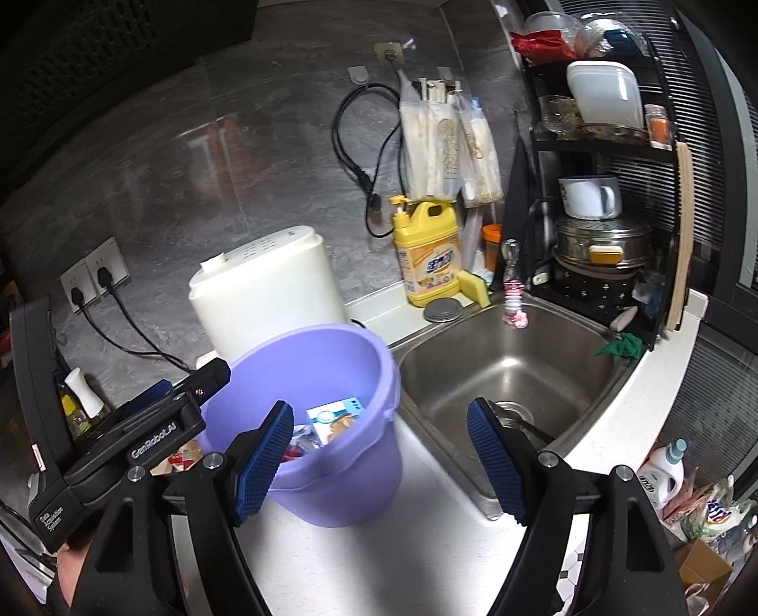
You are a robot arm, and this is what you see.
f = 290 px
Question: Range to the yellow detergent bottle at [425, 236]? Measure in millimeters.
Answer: About 560mm

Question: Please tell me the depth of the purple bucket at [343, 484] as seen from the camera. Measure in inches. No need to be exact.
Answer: About 8in

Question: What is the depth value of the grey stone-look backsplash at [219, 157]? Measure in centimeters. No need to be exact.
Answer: About 40cm

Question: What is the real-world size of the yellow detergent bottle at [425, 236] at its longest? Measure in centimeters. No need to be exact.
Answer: About 21cm

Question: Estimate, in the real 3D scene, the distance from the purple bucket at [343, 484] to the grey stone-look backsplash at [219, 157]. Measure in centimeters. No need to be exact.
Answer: About 54cm

